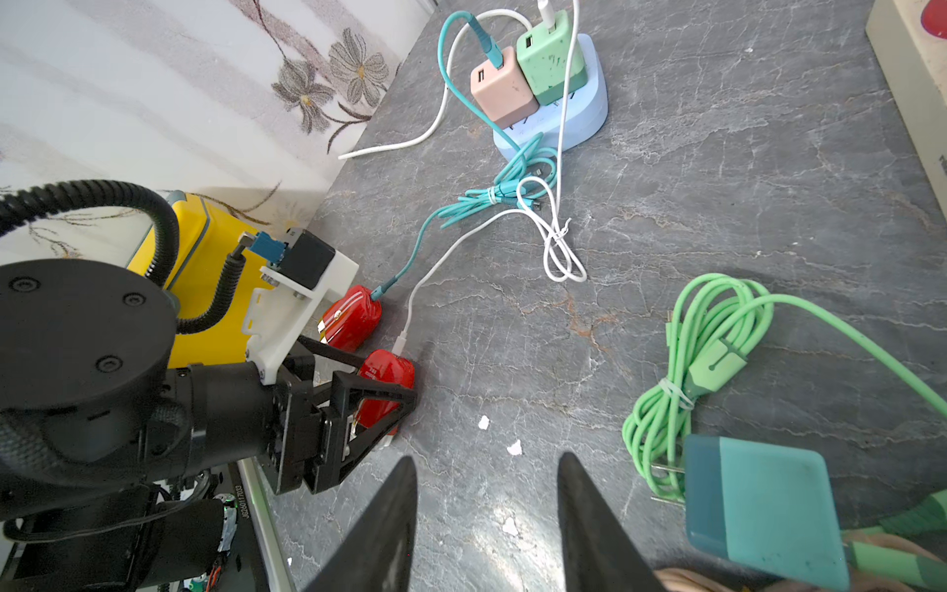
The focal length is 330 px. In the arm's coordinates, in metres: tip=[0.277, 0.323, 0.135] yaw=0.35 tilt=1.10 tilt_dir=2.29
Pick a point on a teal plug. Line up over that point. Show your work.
Teal plug: at (761, 506)
Spot straight below the gripper: (608, 485)
Offset right in the picture ~ 0.064 m
Offset up in the picture ~ -0.008 m
Picture right, in the arm's axes = (cos(yaw), sin(yaw)) = (cos(0.35), sin(0.35)) = (0.939, 0.343)
Picture up, in the arm's axes = (-sin(yaw), cos(yaw)) = (-0.343, 0.939)
Move = offset right * picture right + offset up * picture up = 0.064 * (0.939, 0.343) + (-0.008) * (-0.343, 0.939) = (0.063, 0.014) m
Goal = tip + move = (0.277, 0.323) + (0.063, 0.014) = (0.340, 0.337) m
Distance to move = sqrt(0.063**2 + 0.014**2) = 0.065 m
Already lined up (within 0.02 m)? 0.065 >= 0.02, so no
